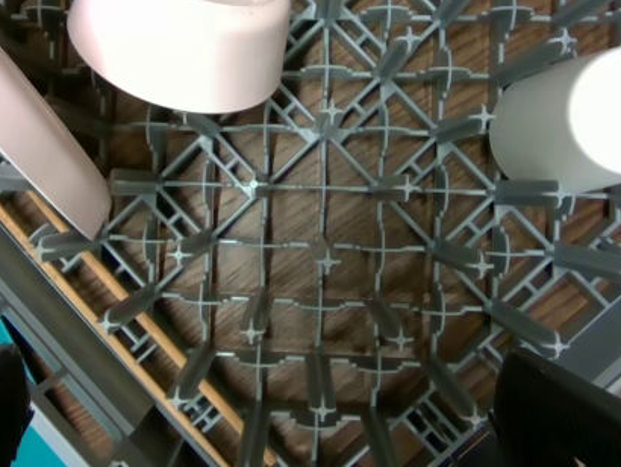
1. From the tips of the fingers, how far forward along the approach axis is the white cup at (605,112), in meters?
Estimated 0.137 m.
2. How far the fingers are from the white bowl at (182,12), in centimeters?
I'd put it at 16.9 cm.
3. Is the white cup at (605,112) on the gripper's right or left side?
Right!
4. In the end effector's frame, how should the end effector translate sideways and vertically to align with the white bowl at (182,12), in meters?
Shift 0.035 m left and 0.053 m up.
